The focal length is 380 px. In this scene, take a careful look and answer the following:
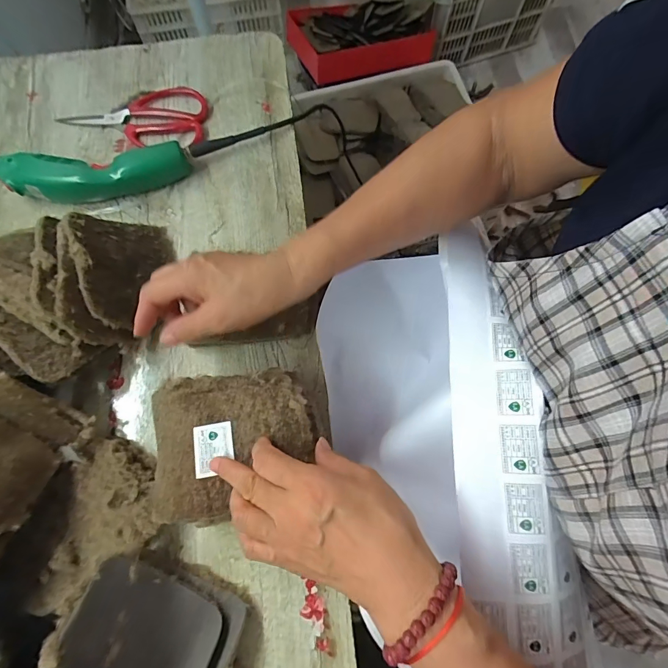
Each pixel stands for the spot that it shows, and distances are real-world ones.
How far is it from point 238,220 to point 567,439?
39.0 cm

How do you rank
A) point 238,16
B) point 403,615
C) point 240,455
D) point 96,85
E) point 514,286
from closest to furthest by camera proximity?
point 403,615
point 514,286
point 240,455
point 96,85
point 238,16

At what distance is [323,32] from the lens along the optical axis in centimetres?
94.4

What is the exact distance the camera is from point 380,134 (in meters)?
0.947

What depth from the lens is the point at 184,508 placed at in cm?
28.9

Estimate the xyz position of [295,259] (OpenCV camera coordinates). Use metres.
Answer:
(-0.029, -0.057, 0.293)

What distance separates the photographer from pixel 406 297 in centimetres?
42.4

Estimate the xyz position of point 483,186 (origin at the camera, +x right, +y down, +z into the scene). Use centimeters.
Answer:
(12.2, -12.0, 31.3)

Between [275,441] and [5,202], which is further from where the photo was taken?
[5,202]

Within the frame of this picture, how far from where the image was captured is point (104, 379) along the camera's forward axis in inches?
15.99

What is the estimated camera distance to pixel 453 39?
1.099 metres

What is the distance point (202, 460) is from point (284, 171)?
1.135ft

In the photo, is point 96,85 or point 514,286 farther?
point 96,85

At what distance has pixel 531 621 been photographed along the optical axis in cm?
26.0

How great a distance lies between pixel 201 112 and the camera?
49.2 centimetres

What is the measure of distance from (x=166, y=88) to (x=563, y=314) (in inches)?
21.91

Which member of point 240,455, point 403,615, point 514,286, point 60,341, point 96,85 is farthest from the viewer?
point 96,85

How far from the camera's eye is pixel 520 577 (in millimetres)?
261

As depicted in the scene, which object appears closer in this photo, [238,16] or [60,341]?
[60,341]

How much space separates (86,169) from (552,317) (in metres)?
0.492

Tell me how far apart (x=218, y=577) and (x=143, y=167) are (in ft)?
1.444

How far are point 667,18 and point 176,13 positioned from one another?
52.03 inches

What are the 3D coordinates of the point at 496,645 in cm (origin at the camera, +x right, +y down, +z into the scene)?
(9.2, 17.7, 21.7)
